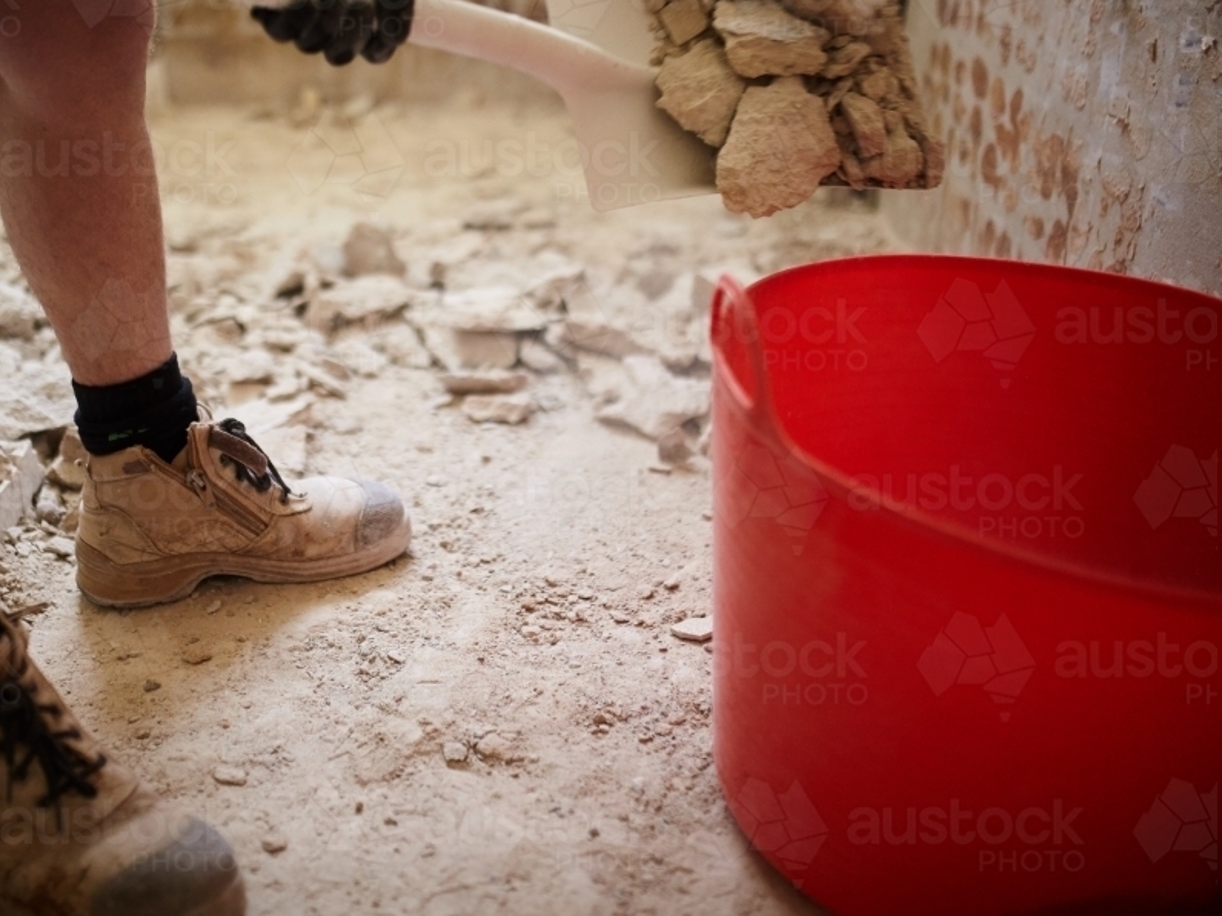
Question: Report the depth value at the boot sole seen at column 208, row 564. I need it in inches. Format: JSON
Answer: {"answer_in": 48.3}

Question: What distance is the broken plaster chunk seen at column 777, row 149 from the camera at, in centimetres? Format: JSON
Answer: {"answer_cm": 115.3}

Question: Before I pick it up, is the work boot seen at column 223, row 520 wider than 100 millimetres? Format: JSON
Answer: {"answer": true}

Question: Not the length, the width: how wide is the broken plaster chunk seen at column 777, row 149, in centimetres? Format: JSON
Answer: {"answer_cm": 8.6}

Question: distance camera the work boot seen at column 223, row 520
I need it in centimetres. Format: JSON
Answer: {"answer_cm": 121.1}

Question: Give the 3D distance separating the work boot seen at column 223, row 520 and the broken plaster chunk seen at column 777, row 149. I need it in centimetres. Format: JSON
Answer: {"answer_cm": 54.3}

